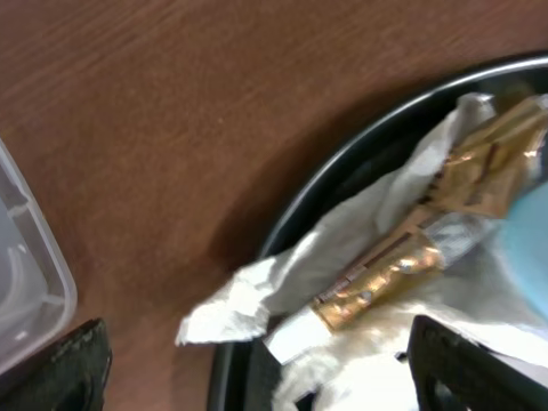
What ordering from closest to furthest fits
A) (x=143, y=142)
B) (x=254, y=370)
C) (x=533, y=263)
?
(x=533, y=263) < (x=254, y=370) < (x=143, y=142)

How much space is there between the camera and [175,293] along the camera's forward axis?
7.88 inches

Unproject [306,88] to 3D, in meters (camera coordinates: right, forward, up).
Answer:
(0.018, 0.210, 0.066)

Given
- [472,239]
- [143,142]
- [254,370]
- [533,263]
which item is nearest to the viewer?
[533,263]

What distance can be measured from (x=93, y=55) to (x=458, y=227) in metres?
0.218

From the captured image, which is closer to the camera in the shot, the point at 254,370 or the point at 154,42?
the point at 254,370

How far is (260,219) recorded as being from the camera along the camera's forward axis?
0.203m

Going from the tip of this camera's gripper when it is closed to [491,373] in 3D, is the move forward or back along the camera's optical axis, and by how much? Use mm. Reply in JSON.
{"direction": "back", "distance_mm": 30}

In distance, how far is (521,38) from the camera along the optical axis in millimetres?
209

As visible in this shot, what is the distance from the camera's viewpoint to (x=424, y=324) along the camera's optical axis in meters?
0.089

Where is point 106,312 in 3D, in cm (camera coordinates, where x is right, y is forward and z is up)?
(-9.2, 20.0, -5.9)

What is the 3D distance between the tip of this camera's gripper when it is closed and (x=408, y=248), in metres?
0.086

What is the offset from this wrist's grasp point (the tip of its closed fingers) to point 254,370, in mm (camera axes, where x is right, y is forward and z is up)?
(-6, 94, -51)

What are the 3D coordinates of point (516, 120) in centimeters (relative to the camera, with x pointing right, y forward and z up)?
(11.2, 17.4, 3.9)

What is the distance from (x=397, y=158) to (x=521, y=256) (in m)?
0.078

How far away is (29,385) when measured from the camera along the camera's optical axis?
62 mm

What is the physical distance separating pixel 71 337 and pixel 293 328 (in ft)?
0.313

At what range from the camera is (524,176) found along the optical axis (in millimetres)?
169

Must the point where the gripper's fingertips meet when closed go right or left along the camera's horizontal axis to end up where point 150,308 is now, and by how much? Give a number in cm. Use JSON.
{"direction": "left", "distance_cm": 6.4}

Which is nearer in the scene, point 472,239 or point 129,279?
point 472,239

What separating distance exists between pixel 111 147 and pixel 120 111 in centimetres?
2.2

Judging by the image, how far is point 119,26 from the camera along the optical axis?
0.715 ft

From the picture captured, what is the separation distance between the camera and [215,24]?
0.216 meters

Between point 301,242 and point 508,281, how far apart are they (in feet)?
0.285

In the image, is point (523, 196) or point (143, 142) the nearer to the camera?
point (523, 196)

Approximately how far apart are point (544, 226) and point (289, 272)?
100mm

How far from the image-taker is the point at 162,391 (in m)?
0.195
